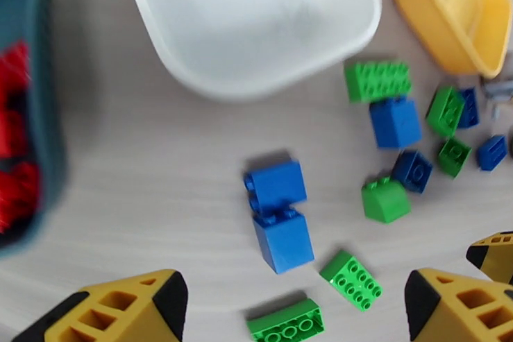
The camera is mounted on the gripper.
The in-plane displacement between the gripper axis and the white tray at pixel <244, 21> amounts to 35 mm left and 78 mm up.
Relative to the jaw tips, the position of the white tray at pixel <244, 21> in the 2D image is higher.
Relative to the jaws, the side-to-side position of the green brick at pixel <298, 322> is 8 mm right.
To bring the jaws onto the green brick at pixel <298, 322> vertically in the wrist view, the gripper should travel 147 mm down.
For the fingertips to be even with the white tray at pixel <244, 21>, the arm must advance 181 mm.
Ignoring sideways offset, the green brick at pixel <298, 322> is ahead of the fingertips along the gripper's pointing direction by 69 mm.
